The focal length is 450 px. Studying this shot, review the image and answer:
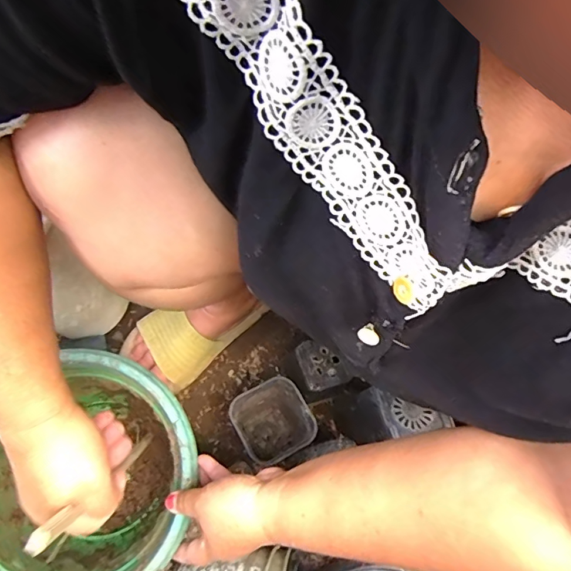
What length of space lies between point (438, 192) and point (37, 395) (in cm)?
27.0

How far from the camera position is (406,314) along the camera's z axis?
21.7cm

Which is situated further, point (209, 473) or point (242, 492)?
point (209, 473)

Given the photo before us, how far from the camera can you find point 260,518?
338 mm

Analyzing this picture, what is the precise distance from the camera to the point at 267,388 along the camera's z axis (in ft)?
1.75

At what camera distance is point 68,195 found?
23.9cm

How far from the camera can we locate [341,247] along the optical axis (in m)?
0.21

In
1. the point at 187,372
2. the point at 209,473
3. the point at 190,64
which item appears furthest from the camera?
the point at 187,372

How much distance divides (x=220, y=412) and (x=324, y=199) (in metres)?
0.47

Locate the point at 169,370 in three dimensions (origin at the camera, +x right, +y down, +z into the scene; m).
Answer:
(-0.152, 0.112, 0.574)

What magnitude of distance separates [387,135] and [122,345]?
529mm

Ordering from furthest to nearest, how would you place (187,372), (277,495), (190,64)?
1. (187,372)
2. (277,495)
3. (190,64)

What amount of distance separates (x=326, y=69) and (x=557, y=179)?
0.09 m

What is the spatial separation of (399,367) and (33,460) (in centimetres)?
25.0

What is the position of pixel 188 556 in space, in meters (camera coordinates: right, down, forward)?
(-0.088, 0.245, 0.390)

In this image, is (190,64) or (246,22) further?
(190,64)

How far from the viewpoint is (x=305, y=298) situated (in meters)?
0.27

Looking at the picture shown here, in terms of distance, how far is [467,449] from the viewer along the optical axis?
0.28m

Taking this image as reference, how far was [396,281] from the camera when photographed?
21.1cm

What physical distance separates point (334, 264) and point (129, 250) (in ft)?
0.40

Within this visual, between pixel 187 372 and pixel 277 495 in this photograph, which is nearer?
pixel 277 495

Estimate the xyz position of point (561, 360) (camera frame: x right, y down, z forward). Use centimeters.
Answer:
(11.0, 3.0, 18.6)

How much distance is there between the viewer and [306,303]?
27.0 cm
